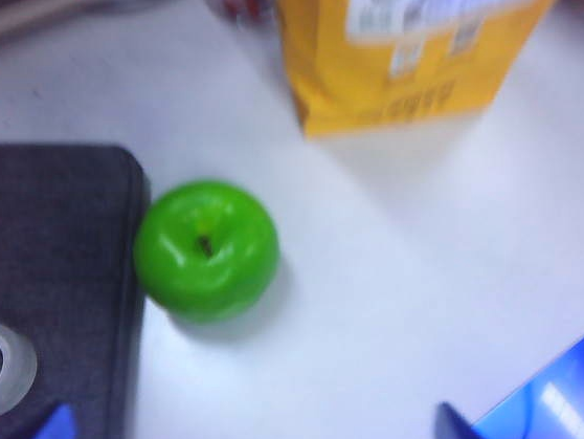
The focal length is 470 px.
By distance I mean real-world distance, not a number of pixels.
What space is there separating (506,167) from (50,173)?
0.317 meters

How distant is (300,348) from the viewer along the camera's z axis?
29.1 cm

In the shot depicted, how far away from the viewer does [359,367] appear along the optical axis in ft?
0.945

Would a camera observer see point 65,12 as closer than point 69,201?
No

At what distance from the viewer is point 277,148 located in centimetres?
35.1

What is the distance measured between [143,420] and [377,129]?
253 mm

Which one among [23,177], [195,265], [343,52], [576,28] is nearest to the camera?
[195,265]

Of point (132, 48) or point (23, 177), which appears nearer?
point (23, 177)

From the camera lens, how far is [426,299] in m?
0.308

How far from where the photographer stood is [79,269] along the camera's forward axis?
0.920 ft

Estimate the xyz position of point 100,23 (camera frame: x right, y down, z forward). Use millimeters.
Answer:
(-156, -160, 392)

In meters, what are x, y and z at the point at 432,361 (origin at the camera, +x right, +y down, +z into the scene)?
(0.086, 0.087, 0.292)

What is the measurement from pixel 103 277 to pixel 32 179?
0.272 feet

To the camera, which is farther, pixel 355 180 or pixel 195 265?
pixel 355 180

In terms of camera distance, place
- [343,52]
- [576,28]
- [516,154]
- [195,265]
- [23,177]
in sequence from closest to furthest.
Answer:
[195,265]
[343,52]
[23,177]
[516,154]
[576,28]

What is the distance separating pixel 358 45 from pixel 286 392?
203mm

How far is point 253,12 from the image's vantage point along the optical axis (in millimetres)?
389

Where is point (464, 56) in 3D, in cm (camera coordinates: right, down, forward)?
(10.8, -10.2, 29.8)

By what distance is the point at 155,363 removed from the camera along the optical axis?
0.930 feet

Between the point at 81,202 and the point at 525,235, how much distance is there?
0.297 m

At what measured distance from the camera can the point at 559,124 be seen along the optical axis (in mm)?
374

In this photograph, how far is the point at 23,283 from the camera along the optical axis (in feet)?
0.903

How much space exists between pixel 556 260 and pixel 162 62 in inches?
12.82
